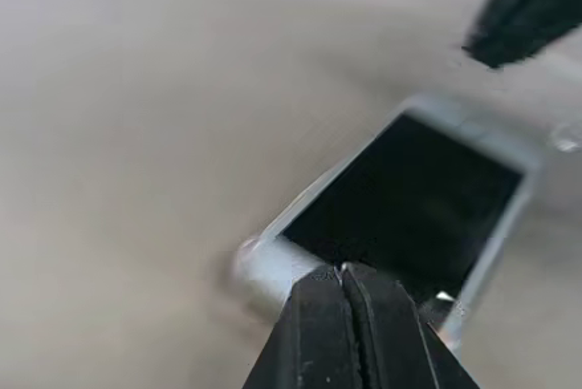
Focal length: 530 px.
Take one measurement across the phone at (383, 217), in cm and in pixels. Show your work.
Real size ≈ 6.0 cm
Endpoints: (313, 184), (490, 269)
Apparent size = √((490 - 313)² + (269 - 184)²) = 196 px
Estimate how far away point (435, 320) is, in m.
0.139
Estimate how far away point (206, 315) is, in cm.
12.7
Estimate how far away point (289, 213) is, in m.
0.154
